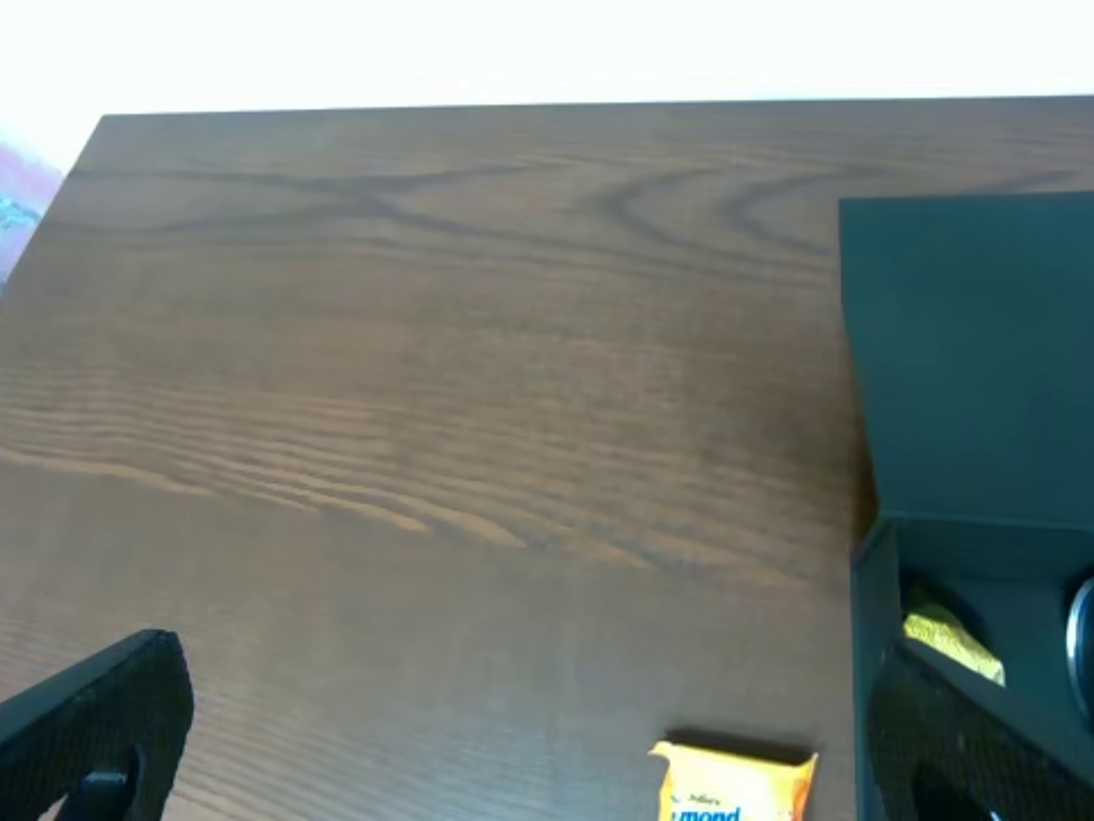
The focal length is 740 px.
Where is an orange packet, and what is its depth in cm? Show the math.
Pixel: (725, 781)
Endpoints: (664, 781), (810, 781)
Apparent size = 810 - 664 = 146 px
True size ≈ 6.6 cm
Depth = focal length * true size / apparent size = 740 * 6.6 / 146 = 33.5 cm
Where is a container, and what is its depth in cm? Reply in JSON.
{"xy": [1042, 343], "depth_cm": 40.2}
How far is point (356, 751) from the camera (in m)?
0.41
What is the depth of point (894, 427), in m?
0.35
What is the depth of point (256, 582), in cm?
46.5
